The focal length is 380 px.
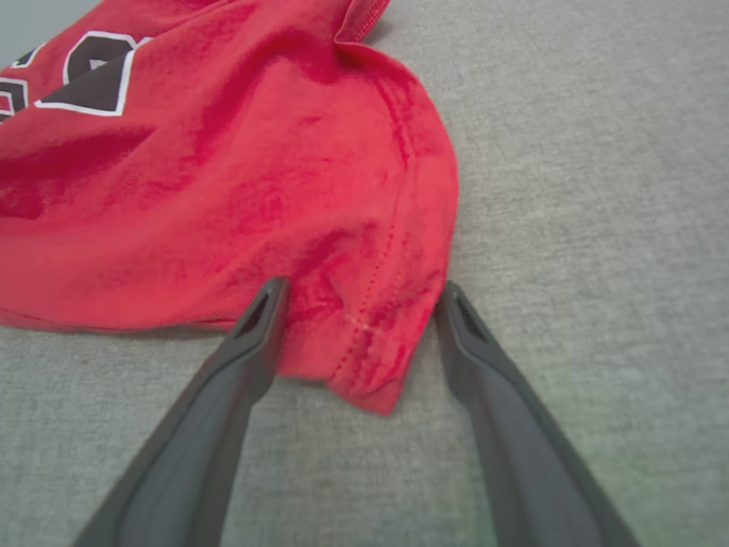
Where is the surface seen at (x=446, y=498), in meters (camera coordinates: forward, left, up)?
(0.079, -0.018, -0.048)

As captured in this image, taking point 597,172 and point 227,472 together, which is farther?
point 597,172

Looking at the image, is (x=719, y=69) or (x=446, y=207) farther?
(x=719, y=69)

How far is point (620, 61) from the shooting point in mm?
140

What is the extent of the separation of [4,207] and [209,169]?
0.311 feet

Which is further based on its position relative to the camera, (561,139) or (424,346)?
(561,139)

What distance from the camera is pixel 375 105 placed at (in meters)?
0.148

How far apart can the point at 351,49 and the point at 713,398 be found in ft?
0.554

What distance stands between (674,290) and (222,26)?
0.194m

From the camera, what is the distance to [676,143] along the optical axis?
4.40 inches

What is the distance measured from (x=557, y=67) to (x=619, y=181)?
0.216 feet

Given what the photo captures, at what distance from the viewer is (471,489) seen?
7.9 centimetres

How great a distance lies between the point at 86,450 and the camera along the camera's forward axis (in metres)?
0.101

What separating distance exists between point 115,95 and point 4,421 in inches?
4.84

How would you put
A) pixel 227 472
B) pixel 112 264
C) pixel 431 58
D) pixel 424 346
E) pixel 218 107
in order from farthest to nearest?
pixel 431 58 > pixel 218 107 > pixel 112 264 > pixel 424 346 > pixel 227 472

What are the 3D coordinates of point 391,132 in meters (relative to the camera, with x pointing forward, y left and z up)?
(0.139, -0.010, 0.053)

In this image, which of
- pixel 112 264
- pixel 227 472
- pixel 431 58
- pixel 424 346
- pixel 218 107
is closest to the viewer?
pixel 227 472

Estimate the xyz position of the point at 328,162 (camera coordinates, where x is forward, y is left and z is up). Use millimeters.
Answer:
(128, 12, 38)

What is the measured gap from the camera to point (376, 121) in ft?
0.469

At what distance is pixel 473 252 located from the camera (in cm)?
10.6

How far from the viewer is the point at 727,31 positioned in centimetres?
14.0

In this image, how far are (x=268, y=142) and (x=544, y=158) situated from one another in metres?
0.092

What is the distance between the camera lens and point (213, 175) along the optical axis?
0.126 metres
